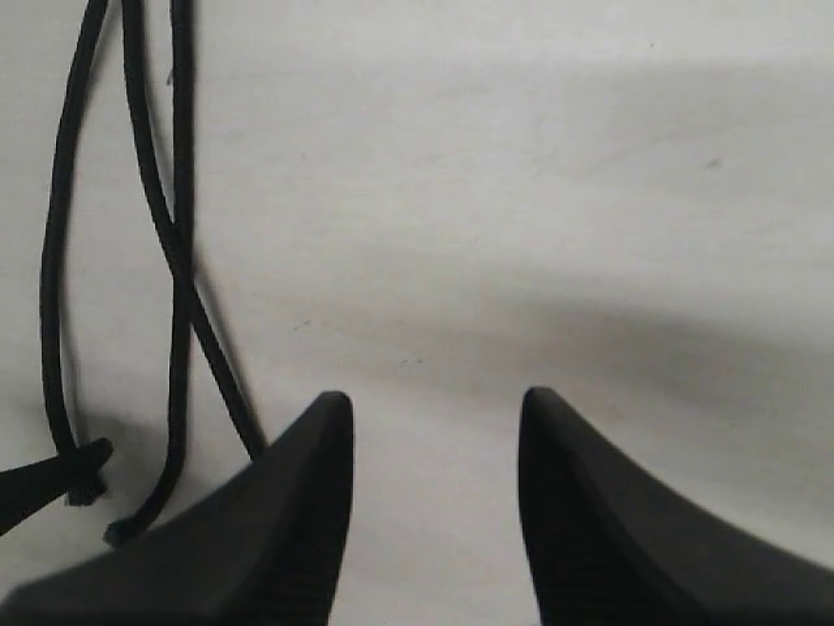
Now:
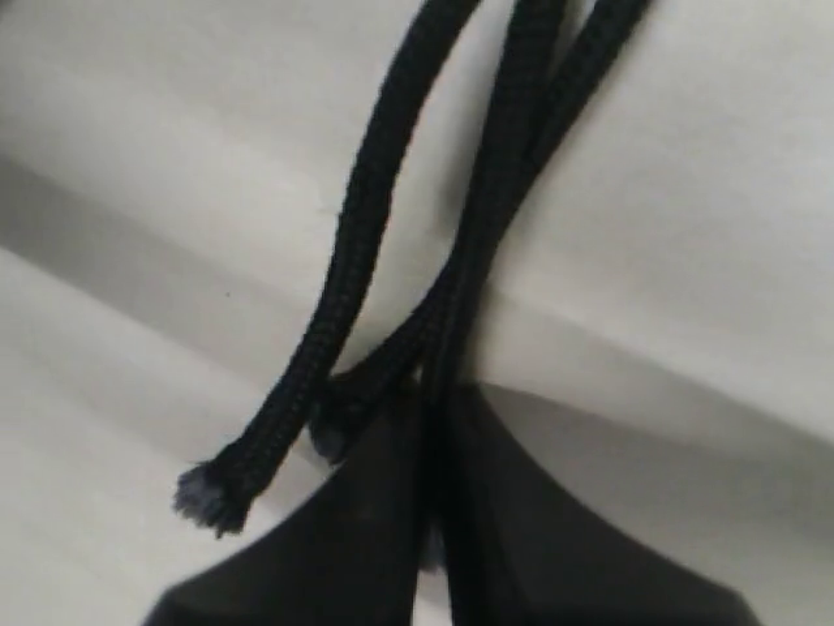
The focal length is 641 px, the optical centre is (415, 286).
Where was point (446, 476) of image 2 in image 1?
on the gripper
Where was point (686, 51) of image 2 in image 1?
[273, 406]
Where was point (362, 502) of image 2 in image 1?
on the gripper
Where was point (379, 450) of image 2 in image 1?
on the gripper
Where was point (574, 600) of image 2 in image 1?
on the gripper
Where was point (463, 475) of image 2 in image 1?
on the gripper
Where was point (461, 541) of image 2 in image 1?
on the gripper
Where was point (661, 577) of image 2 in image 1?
on the gripper
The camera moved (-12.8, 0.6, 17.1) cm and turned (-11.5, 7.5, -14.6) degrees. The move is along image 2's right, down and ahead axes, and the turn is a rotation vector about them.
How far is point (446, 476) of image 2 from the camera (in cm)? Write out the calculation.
Match in image 1: it moves with the camera, so can't triangulate
Depth by eye ≈ 10.5 cm
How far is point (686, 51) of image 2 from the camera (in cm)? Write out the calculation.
Match in image 1: (273, 406)
Lens distortion: small
With the camera's turn undone = (273, 406) rotated by (11.5, -7.5, 14.6) degrees = (174, 228)
Disparity in x = 174 − 686 = -512 px
Pixels from centre = 174 − 415 = -241 px
Depth = (focal length × move right − pixels from centre × move ahead) ÷ disparity = (641 × (-12.8) − (-241) × 17.1) ÷ (-512) = (-8204.8 − (-4121.1)) ÷ (-512) = -4083.7 ÷ (-512) = 8.0 cm
